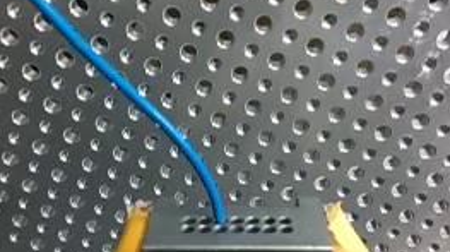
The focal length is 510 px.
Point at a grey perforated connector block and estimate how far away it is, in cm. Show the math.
Location: (272, 244)
Edges: (146, 238), (329, 238)
Span in pixels = 329 - 146 = 183 px
True span ~ 3.9 cm
Depth = focal length * true span / span in pixels = 510 * 3.9 / 183 = 10.9 cm
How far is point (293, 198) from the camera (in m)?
0.304
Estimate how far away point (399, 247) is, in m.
0.322
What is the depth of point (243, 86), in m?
0.269
